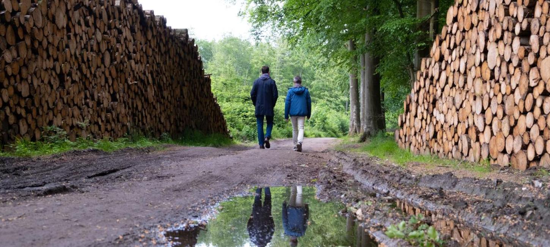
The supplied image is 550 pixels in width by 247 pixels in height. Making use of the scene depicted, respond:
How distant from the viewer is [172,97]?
14.1 meters

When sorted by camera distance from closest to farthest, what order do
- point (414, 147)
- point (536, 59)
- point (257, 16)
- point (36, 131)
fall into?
1. point (536, 59)
2. point (36, 131)
3. point (414, 147)
4. point (257, 16)

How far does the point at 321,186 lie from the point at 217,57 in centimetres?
6190

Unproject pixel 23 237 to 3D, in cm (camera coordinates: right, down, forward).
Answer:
(-151, 68, 292)

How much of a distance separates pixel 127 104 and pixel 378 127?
25.3 ft

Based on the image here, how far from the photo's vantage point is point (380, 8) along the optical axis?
42.5 ft

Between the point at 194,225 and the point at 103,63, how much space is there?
7.43 meters

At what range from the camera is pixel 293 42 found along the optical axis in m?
18.4

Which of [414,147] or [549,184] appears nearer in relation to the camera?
[549,184]

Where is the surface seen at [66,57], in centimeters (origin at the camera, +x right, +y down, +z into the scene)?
(-376, -119, 876)

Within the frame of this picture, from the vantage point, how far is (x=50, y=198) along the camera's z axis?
163 inches

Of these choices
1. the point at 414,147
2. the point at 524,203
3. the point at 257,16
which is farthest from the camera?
the point at 257,16

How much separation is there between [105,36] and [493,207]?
28.0ft

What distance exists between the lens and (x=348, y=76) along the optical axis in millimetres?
25250

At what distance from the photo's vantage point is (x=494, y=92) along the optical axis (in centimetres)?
694

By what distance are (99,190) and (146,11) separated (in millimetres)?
9134

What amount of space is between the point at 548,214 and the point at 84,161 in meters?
5.90

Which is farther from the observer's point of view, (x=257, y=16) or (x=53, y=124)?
(x=257, y=16)

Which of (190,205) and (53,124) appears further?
(53,124)

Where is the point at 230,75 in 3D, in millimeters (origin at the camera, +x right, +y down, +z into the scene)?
(-3500, -3831, 38531)

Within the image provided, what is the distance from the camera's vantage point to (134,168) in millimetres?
6562

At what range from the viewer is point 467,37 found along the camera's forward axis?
26.1ft

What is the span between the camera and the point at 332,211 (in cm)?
438
